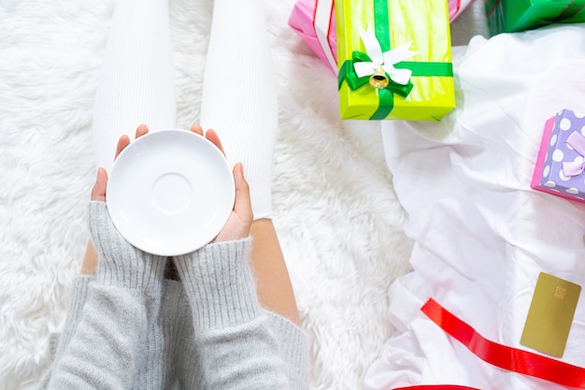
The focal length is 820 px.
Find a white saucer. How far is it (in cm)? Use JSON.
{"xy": [170, 192], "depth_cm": 90.4}
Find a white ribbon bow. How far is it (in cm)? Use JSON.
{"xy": [383, 59], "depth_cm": 97.5}
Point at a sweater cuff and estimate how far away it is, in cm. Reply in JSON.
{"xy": [220, 284], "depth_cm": 88.4}
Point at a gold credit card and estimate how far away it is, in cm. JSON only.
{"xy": [550, 315], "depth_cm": 90.6}
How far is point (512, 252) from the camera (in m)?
0.92
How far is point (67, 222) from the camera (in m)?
1.05
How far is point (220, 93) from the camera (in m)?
0.99
